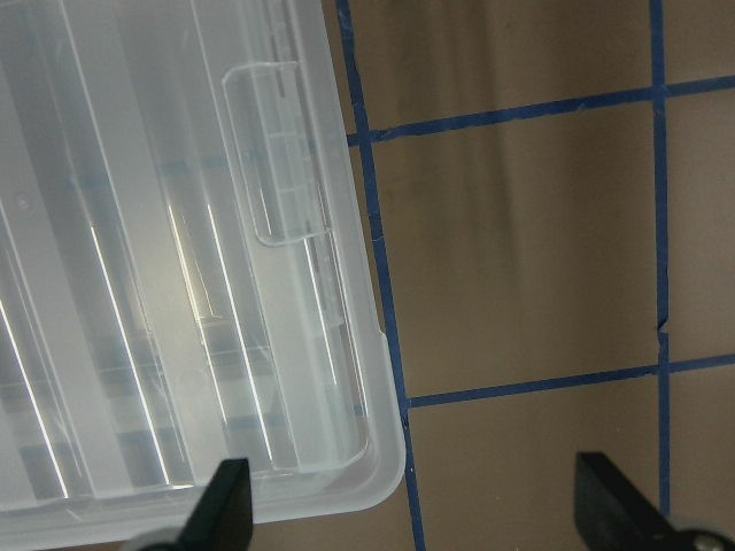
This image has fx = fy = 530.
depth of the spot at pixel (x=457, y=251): 0.457m.
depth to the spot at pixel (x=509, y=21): 0.413m.
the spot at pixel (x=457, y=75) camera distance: 0.423m.
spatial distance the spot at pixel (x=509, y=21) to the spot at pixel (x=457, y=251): 0.185m.
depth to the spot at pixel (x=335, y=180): 0.277m.
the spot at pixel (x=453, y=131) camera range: 0.434m.
